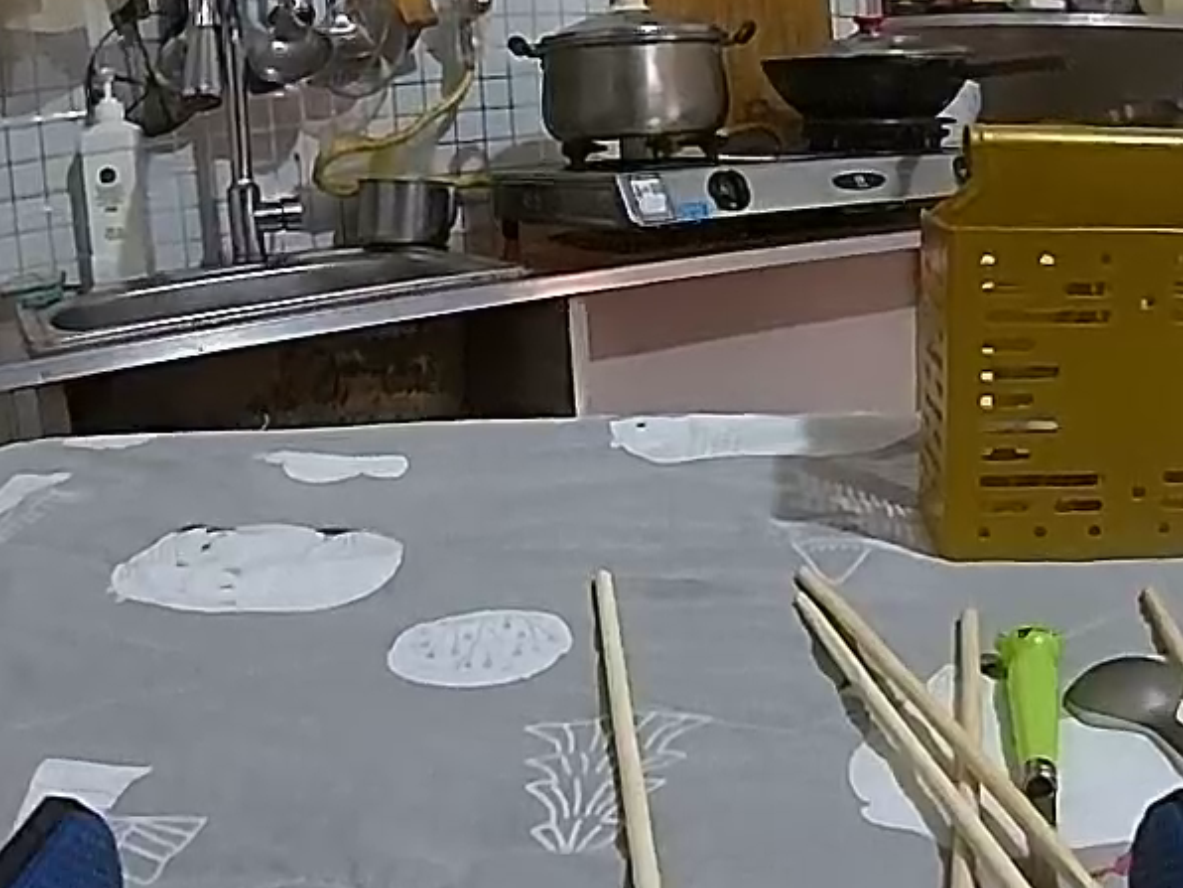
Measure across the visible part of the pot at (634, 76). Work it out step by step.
Real span ≈ 24.3 cm
Edges: (541, 80), (729, 60)
Span in the image = √((729 − 541)² + (80 − 60)²) = 189 px
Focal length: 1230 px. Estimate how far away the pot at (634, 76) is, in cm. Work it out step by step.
Depth = focal length × real span ÷ span in the image = 1230 × 24.3 ÷ 189 = 158.1 cm
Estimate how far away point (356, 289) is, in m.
1.212
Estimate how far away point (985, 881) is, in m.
0.266
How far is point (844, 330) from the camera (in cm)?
155.5
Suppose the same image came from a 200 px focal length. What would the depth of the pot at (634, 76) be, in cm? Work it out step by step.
Depth = focal length × real span ÷ span in the image = 200 × 24.3 ÷ 189 = 25.7 cm
